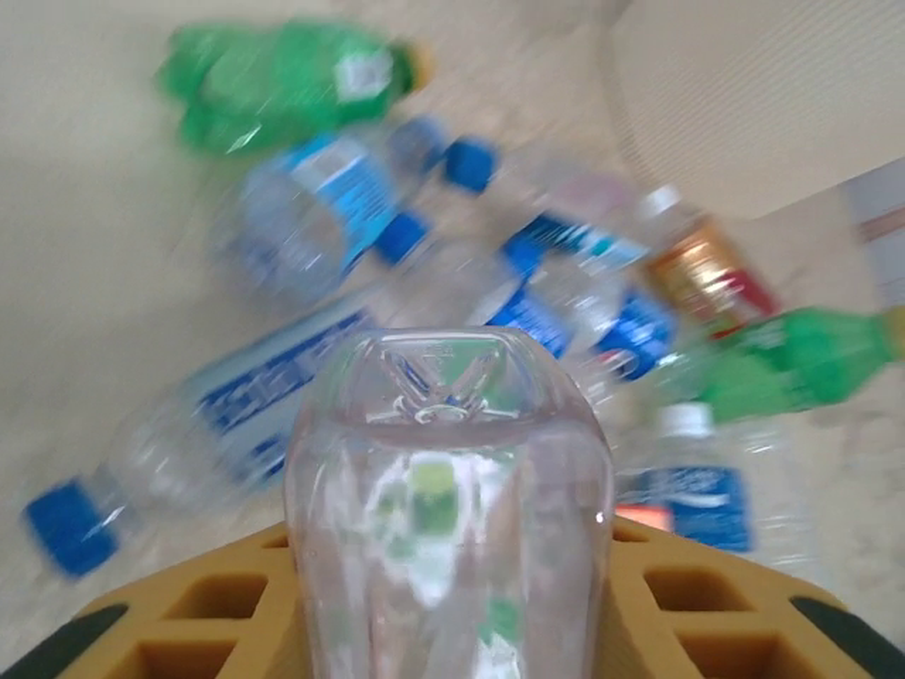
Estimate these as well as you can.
[INFO] the blue cap @ (64, 519) camera depth: 184 mm
[INFO] the blue cap @ (64, 519) actual length: 31 mm
[INFO] distance from camera to the label @ (526, 314): 289 mm
[INFO] camera range to the green bottle @ (259, 88): 247 mm
